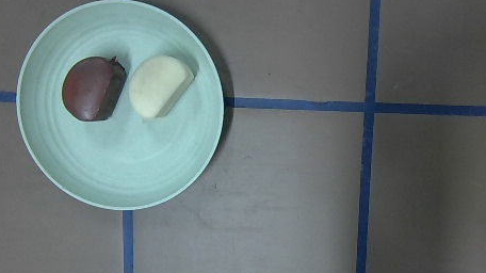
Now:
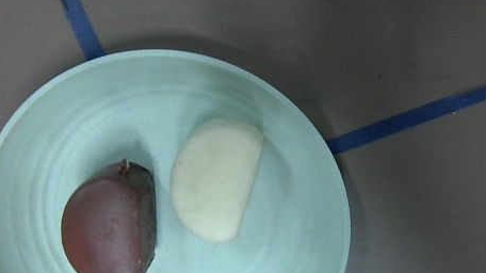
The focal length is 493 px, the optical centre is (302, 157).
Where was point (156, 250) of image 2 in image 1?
[109, 117]
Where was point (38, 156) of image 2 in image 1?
[72, 38]
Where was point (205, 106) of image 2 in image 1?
[170, 50]
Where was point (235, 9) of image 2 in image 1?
[207, 7]
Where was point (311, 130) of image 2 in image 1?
[218, 82]
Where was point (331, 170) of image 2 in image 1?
[220, 107]
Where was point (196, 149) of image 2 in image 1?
[153, 63]
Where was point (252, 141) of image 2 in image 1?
[183, 71]
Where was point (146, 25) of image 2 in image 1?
out of view
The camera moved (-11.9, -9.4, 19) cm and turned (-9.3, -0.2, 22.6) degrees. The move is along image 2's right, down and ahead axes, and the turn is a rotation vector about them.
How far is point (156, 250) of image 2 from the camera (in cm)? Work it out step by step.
In image 1: (109, 117)
Lens distortion: small
Corrected for the turn = (109, 117) rotated by (9.3, 0.2, -22.6) degrees = (92, 116)
Disparity in y = 116 - 250 = -134 px
Pixels from centre = 116 - 157 = -41 px
Depth = (focal length * move down - pixels from centre * move ahead) / disparity = (493 * (-9.4) - (-41) * 19) / (-134) = (-4634.2 - (-779)) / (-134) = -3855.2 / (-134) = 28.8 cm
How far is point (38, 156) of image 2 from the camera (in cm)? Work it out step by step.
In image 1: (72, 38)
Lens distortion: small
Corrected for the turn = (72, 38) rotated by (9.3, 0.2, -22.6) degrees = (20, 55)
Disparity in y = 55 - 156 = -101 px
Pixels from centre = 55 - 157 = -102 px
Depth = (focal length * move down - pixels from centre * move ahead) / disparity = (493 * (-9.4) - (-102) * 19) / (-101) = (-4634.2 - (-1938)) / (-101) = -2696.2 / (-101) = 26.7 cm
